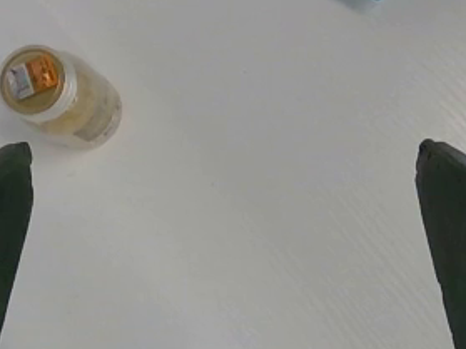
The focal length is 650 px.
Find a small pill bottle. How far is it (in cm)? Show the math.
Pixel: (50, 87)
Edge pixels: (38, 127), (84, 62)
Span in the image = sqrt((84 - 38)^2 + (127 - 62)^2) = 80 px
True span: about 4.4 cm
Distance = focal length * true span / span in the image = 650 * 4.4 / 80 = 35.8 cm
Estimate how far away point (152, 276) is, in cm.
40.4
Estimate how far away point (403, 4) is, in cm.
43.2
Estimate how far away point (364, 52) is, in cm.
42.6
